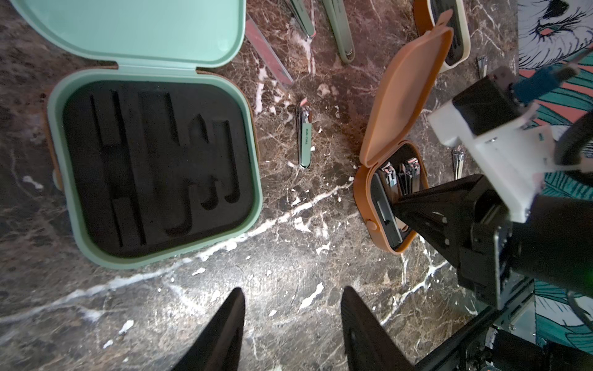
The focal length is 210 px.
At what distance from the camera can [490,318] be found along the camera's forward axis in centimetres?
39.0

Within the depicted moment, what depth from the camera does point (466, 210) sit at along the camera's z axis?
16.3cm

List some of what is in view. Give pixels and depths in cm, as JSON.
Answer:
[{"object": "mint green rounded-square plastic case", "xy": [257, 193], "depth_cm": 16.1}, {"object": "slim green metal clipper", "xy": [304, 138], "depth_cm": 19.2}, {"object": "pinkish flat file", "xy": [270, 54], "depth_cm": 18.5}]

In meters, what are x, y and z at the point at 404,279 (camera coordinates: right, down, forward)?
(0.151, 0.124, 0.277)

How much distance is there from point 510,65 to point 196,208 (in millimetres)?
730

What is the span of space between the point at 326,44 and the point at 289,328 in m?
0.265

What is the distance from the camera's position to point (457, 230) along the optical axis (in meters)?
0.172

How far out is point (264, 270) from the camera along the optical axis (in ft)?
0.592

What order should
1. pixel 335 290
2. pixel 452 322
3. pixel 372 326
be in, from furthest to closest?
pixel 452 322 > pixel 335 290 > pixel 372 326

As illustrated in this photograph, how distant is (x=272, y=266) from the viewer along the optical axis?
0.604ft

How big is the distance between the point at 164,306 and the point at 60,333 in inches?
2.01

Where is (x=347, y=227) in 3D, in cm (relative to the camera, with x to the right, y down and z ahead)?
(6.1, 4.8, 22.7)

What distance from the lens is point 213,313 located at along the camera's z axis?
159 mm

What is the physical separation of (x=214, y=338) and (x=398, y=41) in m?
0.348

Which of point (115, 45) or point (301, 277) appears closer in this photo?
point (115, 45)

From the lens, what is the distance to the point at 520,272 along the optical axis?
0.151m

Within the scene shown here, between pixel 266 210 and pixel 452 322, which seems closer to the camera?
pixel 266 210

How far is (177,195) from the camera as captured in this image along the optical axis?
0.140m
